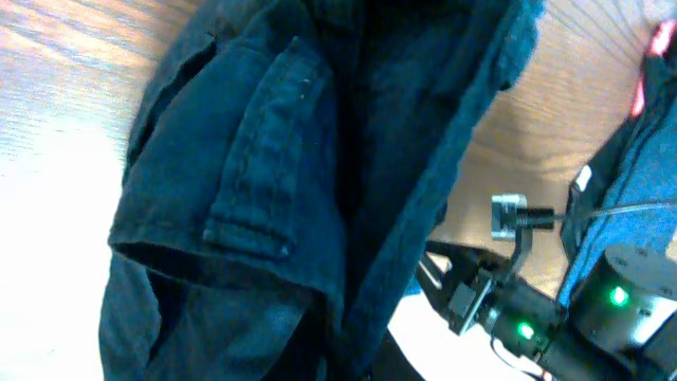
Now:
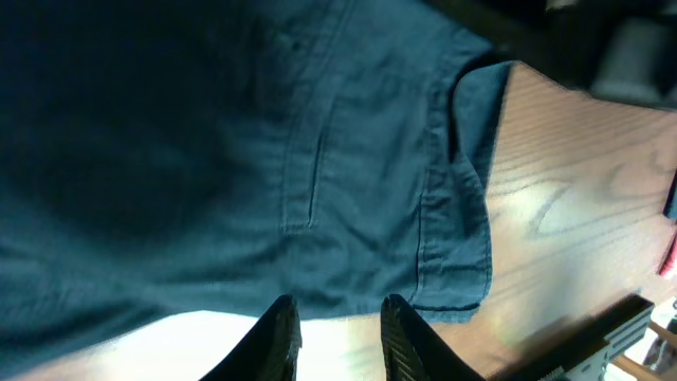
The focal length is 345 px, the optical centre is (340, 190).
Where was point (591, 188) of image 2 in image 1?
hidden
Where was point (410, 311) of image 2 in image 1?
on the gripper
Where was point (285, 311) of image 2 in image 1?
on the gripper
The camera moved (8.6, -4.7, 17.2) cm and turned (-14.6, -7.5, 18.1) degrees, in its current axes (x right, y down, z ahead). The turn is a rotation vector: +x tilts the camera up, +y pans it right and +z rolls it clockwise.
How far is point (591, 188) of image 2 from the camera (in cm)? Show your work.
Match in image 1: hidden, so can't triangulate
Depth ≈ 31.2 cm
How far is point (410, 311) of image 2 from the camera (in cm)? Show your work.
Match in image 1: it moves with the camera, so can't triangulate
Depth ≈ 8.2 cm
